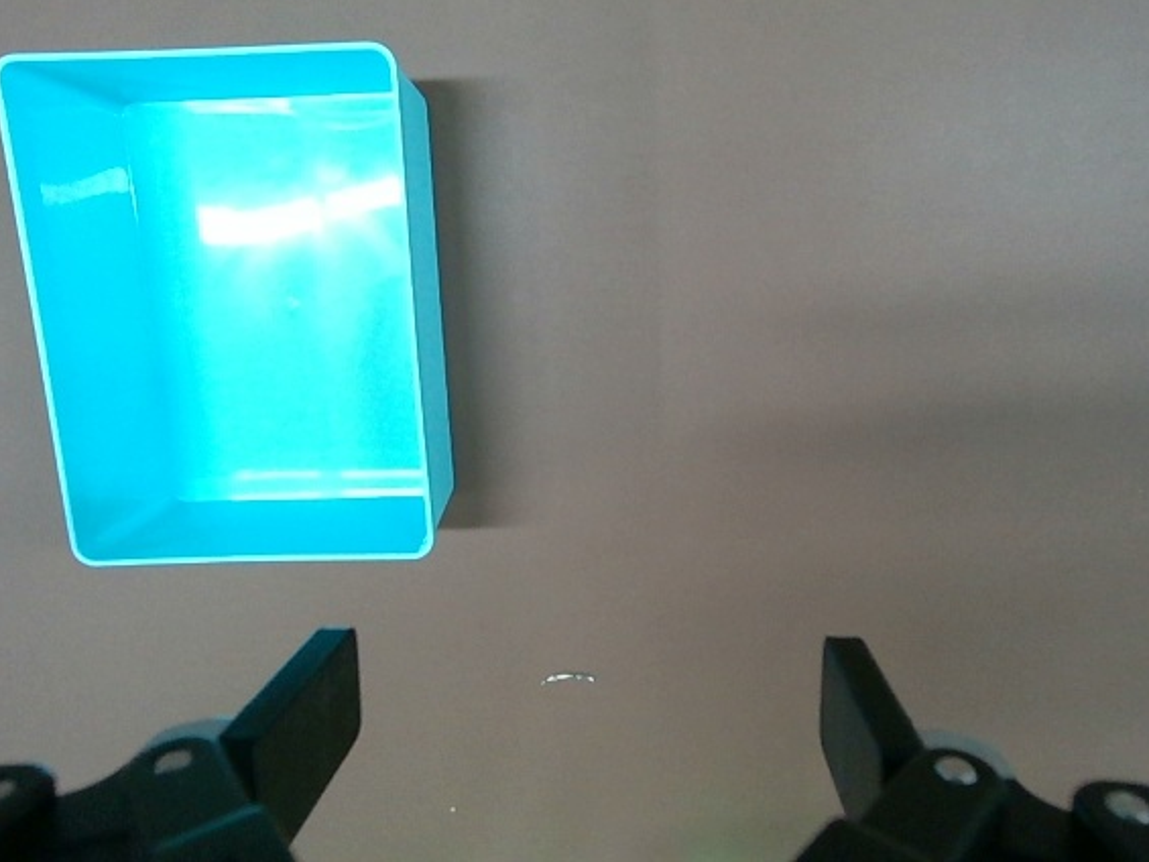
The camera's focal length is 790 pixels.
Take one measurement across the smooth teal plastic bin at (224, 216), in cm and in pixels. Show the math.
Physical size: about 32.1 cm
Opposite edges: (207, 50), (243, 559)
Apparent size = sqrt((243 - 207)^2 + (559 - 50)^2) = 510 px
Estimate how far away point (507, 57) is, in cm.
55.3
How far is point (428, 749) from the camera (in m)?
0.652
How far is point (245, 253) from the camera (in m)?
0.578
